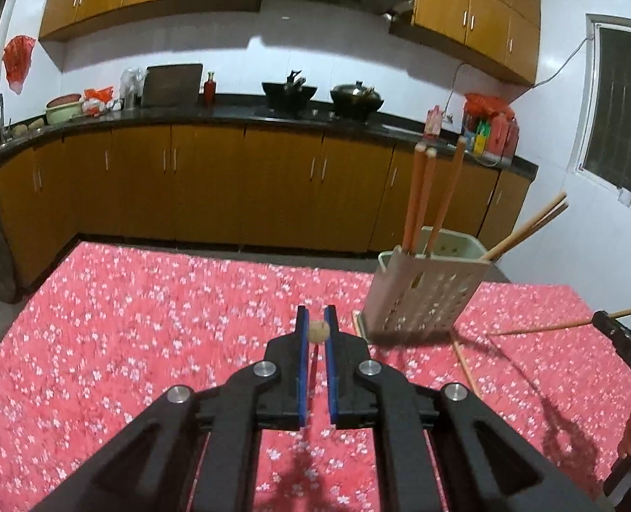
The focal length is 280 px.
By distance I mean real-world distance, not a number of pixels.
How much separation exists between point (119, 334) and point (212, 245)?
136.0cm

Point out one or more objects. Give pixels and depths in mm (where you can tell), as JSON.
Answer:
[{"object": "beige perforated utensil holder", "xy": [422, 300], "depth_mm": 302}, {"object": "red floral tablecloth", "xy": [136, 336], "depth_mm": 277}, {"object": "wooden chopstick", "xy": [318, 332]}]

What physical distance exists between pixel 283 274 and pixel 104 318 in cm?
27.8

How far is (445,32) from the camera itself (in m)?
1.122

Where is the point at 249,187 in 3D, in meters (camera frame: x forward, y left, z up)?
(1.353, 0.334, 0.345)

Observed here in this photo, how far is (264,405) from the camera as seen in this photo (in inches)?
2.56

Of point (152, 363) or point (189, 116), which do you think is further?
point (189, 116)

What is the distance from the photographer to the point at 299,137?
4.084ft

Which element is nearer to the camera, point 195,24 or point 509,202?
point 195,24

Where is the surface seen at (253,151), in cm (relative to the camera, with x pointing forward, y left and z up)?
(125.3, 30.1, 50.0)

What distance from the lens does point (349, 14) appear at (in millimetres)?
1313

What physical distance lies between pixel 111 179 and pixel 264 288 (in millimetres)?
1389

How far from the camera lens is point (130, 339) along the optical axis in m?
0.271

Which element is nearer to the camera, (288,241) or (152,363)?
(152,363)

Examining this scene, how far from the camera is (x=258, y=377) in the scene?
7.2 cm

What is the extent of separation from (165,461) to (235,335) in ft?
0.953

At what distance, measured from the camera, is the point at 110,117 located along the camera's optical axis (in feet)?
3.604

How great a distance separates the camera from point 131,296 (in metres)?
0.325
